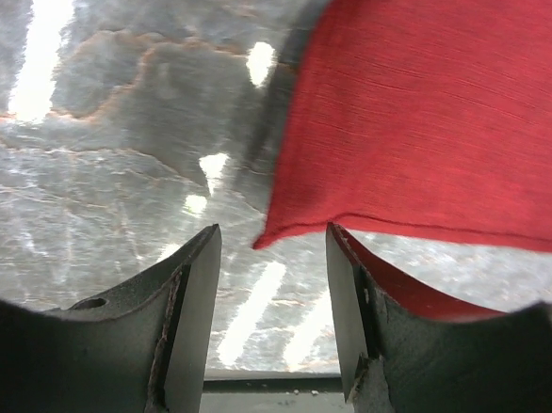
[request] What is the projected distance from the fingertips to the dark red woven cloth napkin at (429, 128) along the approach direction?
[reply] About 5.3 cm
[request] Figure out whether the dark red woven cloth napkin at (429, 128) lies left or right of the hand.
[reply] Right
